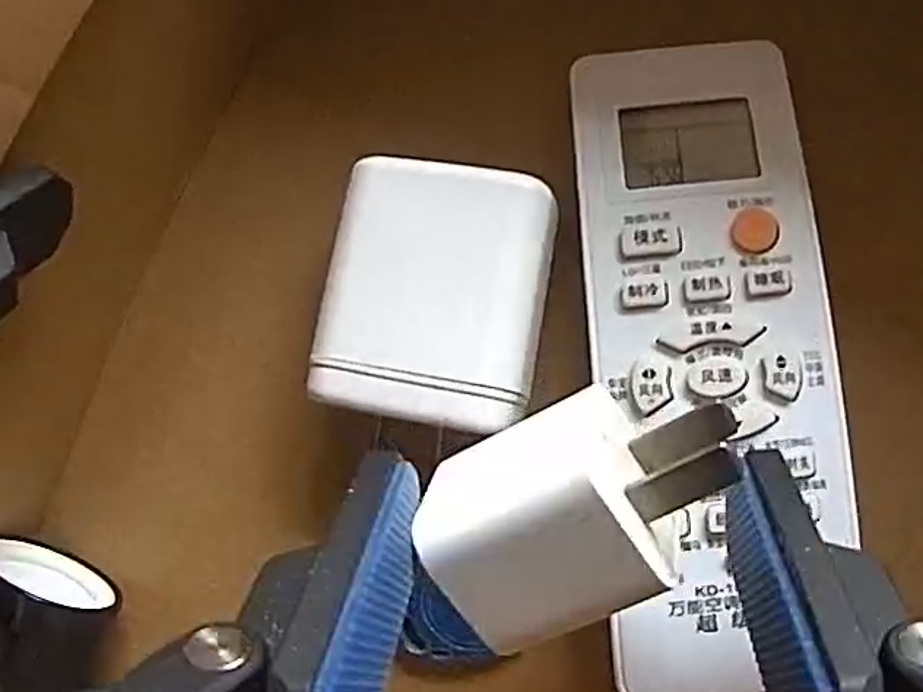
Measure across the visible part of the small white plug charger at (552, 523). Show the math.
Actual span ~ 4.3 cm
Opposite edges: (434, 580), (727, 441)
Span in the image = sqrt((727 - 434)**2 + (580 - 441)**2) = 324 px
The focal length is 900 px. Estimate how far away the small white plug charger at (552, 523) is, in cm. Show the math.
Depth = focal length * actual span / span in the image = 900 * 4.3 / 324 = 11.9 cm
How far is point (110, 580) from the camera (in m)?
0.18
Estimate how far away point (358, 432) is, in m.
0.19
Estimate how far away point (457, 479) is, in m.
0.12
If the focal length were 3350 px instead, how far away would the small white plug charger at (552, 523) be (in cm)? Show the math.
Depth = focal length * actual span / span in the image = 3350 * 4.3 / 324 = 44.5 cm
